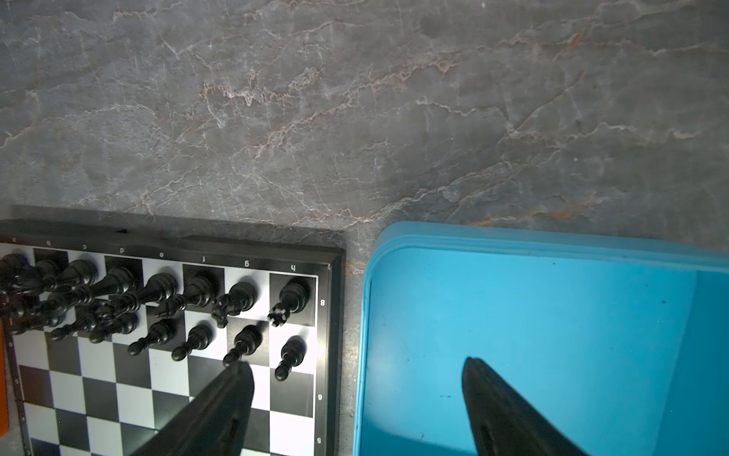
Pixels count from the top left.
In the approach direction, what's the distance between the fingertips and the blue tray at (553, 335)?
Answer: Around 1.9 inches forward.
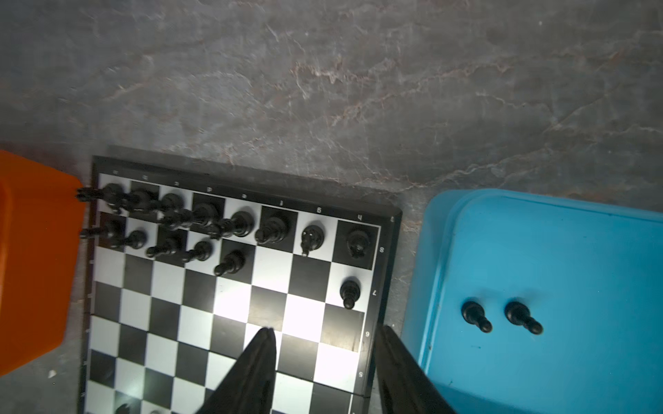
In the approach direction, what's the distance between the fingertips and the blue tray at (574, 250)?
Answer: Around 2.8 inches forward.
